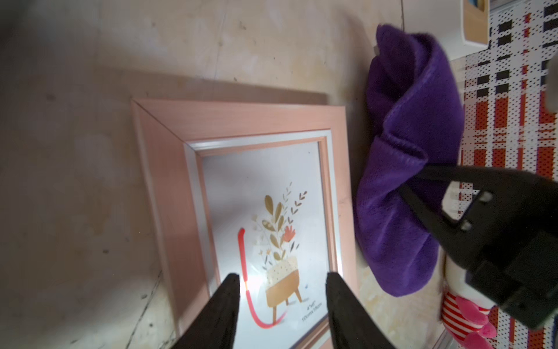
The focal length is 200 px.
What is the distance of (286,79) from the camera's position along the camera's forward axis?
14.9 centimetres

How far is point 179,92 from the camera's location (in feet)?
0.348

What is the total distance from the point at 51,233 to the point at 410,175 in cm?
20.7

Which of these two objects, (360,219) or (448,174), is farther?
(360,219)

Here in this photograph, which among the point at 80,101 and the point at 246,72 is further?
the point at 246,72

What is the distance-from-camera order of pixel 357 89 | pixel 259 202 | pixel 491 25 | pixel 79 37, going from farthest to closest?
pixel 491 25 > pixel 357 89 > pixel 259 202 > pixel 79 37

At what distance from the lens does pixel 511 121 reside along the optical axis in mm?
472

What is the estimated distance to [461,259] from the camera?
0.140 m

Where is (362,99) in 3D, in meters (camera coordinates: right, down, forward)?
(0.090, -0.075, 0.212)

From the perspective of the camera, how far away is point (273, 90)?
14.3 centimetres

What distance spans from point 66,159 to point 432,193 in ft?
0.759

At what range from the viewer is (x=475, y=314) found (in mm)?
377

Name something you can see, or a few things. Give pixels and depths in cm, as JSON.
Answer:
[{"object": "table", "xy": [75, 181], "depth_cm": 8.4}]

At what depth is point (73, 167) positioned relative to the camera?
0.083m

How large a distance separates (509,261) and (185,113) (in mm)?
210

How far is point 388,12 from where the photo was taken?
0.796 ft

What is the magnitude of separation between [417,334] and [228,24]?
50.0 cm

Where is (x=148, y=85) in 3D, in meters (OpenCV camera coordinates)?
(-0.066, -0.041, 0.098)
